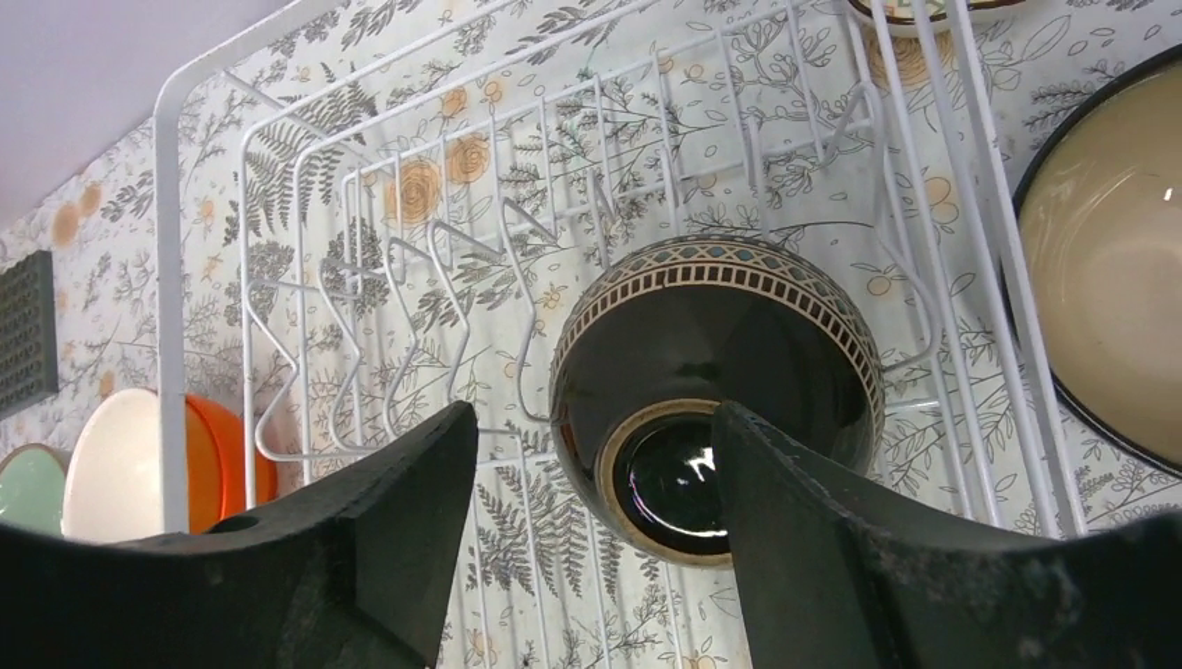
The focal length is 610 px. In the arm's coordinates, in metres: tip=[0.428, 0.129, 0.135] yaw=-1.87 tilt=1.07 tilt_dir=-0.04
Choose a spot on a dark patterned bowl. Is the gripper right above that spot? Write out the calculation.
Dark patterned bowl: pixel (711, 324)
Spot straight below the gripper: (599, 415)
Error right in the picture ≈ 0.029 m
Error up in the picture ≈ 0.021 m
Picture right, in the arm's axes = (cos(yaw), sin(yaw)) = (cos(-1.87), sin(-1.87)) = (-0.295, -0.956)
Picture up, in the arm's axes = (-sin(yaw), cos(yaw)) = (0.956, -0.295)
Move = error right × picture right + error up × picture up = 0.029 × (-0.295, -0.956) + 0.021 × (0.956, -0.295) = (0.012, -0.034) m
Target = tip + move = (0.428, 0.129) + (0.012, -0.034) = (0.440, 0.095) m
Distance to move = √(0.012² + (-0.034)²) = 0.036 m
Lined up (within 0.02 m)? 0.036 ≥ 0.02, so no
